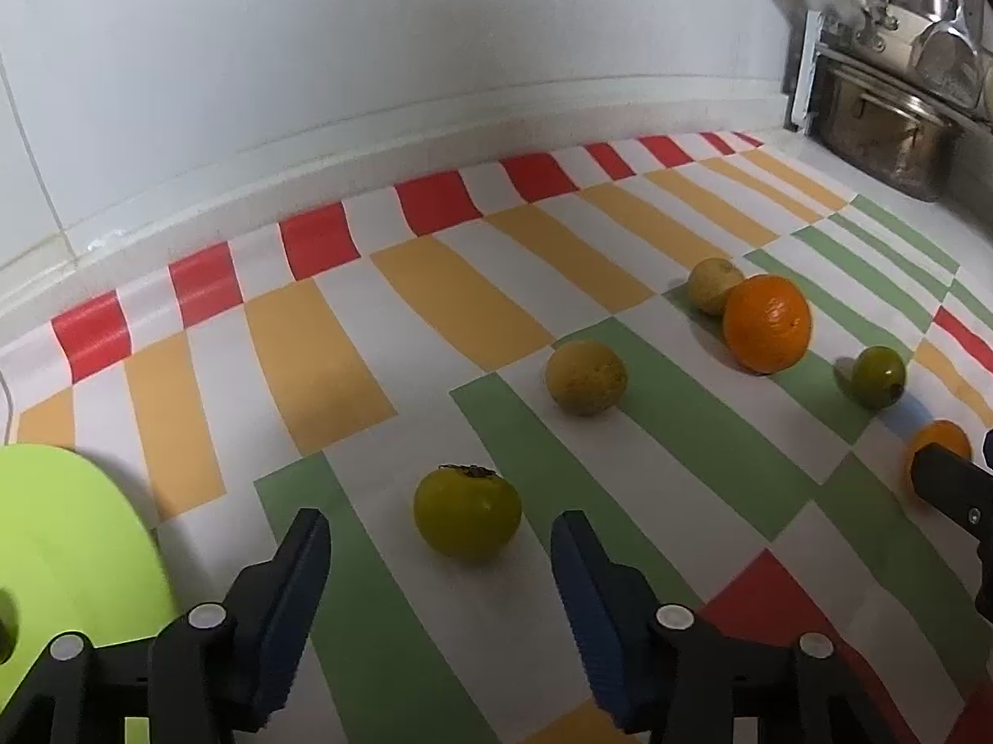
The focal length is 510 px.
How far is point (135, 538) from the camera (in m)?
0.127
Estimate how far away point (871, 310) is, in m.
0.209
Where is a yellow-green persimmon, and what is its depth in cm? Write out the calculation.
Position in the image: (465, 513)
Edge pixels: (416, 486), (514, 535)
Apparent size = √((514 − 416)² + (535 − 486)²) = 110 px
Real size ≈ 3.0 cm
Depth = focal length × real size ÷ apparent size = 510 × 3.0 ÷ 110 = 13.9 cm
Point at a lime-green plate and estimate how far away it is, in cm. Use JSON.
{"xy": [19, 533], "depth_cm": 13.6}
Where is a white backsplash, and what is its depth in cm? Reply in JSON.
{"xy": [363, 40], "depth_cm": 22.5}
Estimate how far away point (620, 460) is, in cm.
16.0
